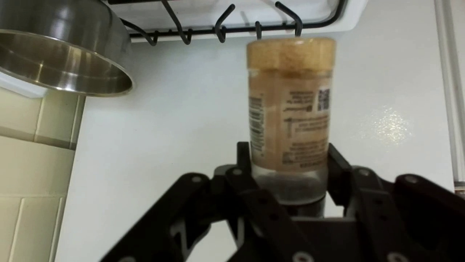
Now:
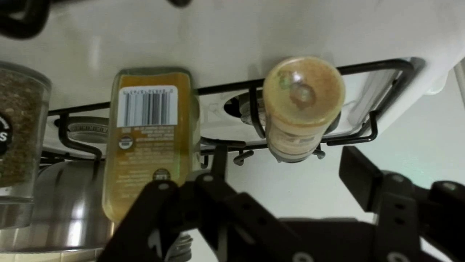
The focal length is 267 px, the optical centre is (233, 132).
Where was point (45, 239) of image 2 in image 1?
[27, 23]
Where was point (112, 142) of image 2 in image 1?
out of view
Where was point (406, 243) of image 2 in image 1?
on the gripper
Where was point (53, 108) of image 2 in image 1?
out of view
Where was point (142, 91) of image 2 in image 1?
out of view
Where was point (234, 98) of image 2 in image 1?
out of view
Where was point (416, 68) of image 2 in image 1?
out of view
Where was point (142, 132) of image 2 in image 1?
out of view
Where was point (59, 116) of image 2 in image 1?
out of view
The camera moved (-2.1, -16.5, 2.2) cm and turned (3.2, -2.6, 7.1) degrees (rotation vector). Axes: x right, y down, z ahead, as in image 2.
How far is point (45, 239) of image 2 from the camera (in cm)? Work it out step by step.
Same point in image 1: (27, 23)
Lens distortion: small
Without the rotation = (27, 23) rotated by (-3.2, 2.6, -7.1) degrees = (39, 67)
Disparity in y = 67 - 239 = -172 px
Pixels from centre = 67 - 132 = -65 px
Depth = (focal length · move down - pixels from centre · move ahead) / disparity = (267 · (-16.5) - (-65) · 2.2) / (-172) = (-4405.5 - (-143)) / (-172) = -4262.5 / (-172) = 24.8 cm
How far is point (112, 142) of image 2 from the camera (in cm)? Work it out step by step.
Same point in image 1: out of view, so can't triangulate
Depth ≈ 14.8 cm
